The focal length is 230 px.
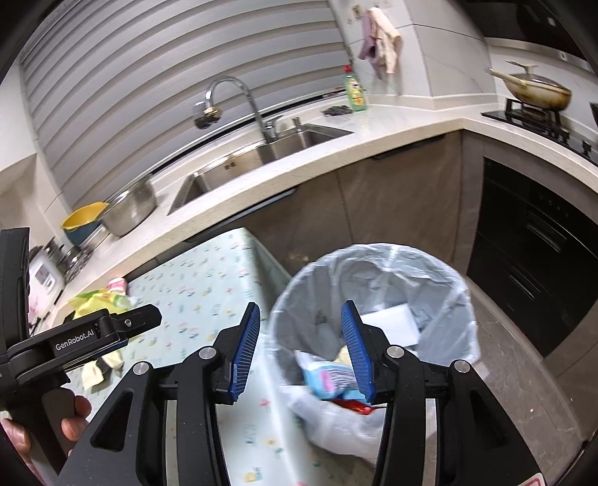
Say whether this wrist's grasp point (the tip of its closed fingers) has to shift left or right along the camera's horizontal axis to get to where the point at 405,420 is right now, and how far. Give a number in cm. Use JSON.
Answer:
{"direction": "right", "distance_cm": 2.7}

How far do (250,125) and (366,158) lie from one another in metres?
0.65

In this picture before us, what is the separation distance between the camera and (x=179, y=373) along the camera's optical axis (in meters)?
0.06

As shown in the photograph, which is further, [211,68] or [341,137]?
[211,68]

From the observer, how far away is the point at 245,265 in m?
0.39

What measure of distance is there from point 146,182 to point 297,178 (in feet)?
1.72

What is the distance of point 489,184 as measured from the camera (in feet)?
1.85

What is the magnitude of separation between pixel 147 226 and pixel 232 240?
0.33m

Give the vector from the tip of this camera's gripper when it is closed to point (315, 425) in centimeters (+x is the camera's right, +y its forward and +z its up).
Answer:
(1.2, 3.4, -11.8)

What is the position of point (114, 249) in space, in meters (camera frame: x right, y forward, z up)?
(-0.581, 0.556, 0.007)

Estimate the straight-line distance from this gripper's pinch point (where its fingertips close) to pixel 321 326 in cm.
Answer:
27.9

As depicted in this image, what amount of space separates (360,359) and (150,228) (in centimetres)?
64.3

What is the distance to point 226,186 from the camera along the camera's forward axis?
54.7 cm

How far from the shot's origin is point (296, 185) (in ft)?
1.70

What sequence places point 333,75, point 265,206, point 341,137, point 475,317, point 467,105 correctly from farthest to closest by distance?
point 333,75 > point 475,317 > point 467,105 > point 341,137 > point 265,206

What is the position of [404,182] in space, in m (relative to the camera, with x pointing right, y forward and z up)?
(0.308, 0.614, 0.205)

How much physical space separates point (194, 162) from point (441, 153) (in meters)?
0.96

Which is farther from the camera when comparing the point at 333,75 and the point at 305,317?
the point at 333,75

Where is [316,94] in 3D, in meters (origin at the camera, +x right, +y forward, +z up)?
(0.079, 0.934, 0.758)

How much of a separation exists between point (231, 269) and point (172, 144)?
0.84 m

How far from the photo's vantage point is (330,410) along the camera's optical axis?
16.1 cm

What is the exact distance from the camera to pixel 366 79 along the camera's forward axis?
0.86 m

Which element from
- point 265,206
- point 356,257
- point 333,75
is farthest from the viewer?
point 333,75

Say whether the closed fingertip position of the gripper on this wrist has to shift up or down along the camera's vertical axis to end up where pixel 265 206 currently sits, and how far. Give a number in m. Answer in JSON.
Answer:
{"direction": "up", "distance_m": 0.141}

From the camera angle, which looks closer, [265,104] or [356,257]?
[356,257]

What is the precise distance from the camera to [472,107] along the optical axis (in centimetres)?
61.2

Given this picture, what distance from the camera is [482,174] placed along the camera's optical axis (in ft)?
1.89
